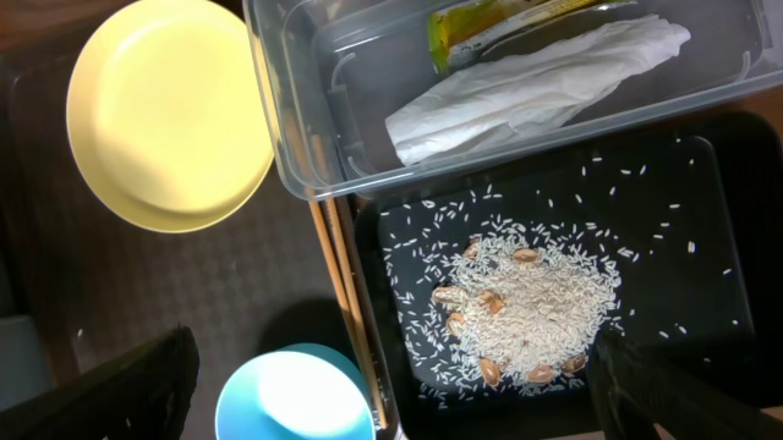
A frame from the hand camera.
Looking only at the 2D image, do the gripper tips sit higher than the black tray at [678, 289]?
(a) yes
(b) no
(b)

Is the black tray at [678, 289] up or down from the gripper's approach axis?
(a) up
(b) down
(b)

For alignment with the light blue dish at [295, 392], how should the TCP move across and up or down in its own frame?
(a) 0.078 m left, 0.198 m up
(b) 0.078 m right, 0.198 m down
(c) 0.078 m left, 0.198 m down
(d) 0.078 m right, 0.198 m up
(c)

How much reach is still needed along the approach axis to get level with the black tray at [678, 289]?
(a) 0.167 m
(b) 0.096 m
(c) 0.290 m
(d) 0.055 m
(a)

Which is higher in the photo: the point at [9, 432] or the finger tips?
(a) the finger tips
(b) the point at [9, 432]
(a)

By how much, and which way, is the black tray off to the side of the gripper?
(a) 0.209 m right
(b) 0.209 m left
(a)

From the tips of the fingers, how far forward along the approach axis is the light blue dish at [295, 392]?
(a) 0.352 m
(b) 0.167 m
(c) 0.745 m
(b)

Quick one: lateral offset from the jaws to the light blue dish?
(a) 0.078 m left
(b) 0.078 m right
(a)

